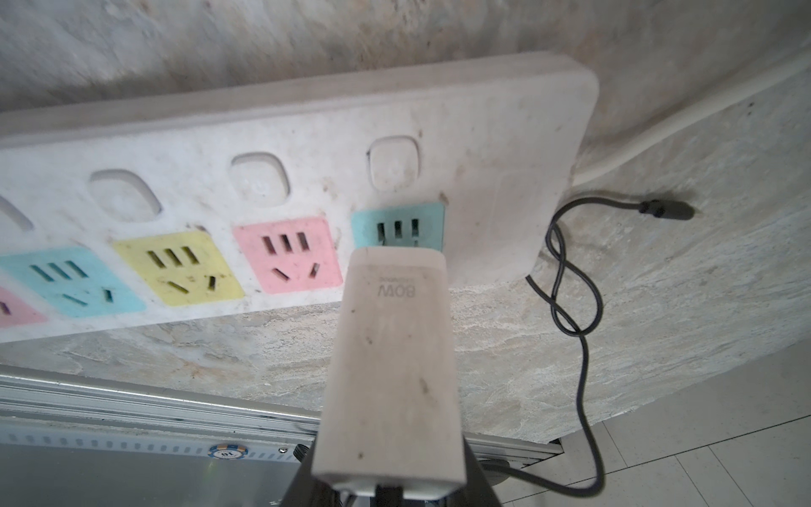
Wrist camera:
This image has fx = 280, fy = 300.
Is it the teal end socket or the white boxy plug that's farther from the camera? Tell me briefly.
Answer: Looks like the teal end socket.
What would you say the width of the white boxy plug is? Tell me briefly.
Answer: Maybe 34 mm.
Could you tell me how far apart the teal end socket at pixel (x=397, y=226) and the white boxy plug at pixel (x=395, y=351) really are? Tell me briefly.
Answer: Roughly 49 mm in a straight line.
